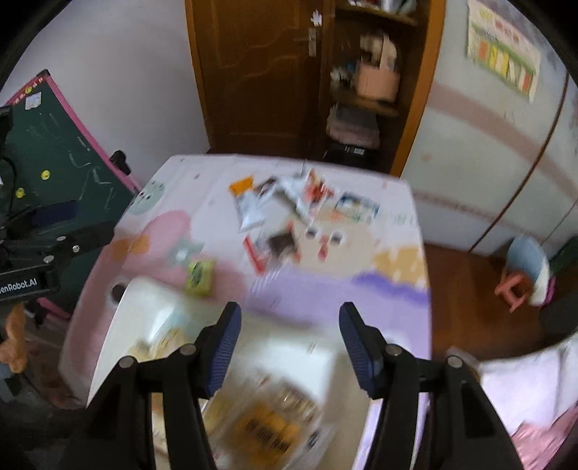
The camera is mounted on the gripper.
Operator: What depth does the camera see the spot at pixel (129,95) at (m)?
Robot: 0.657 metres
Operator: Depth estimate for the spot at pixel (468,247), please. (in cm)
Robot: 110.4 centimetres
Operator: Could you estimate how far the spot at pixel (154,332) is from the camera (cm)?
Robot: 27.9 centimetres
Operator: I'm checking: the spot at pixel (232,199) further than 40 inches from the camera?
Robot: no
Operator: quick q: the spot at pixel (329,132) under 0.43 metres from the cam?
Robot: no
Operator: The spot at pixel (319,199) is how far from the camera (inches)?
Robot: 15.2 inches
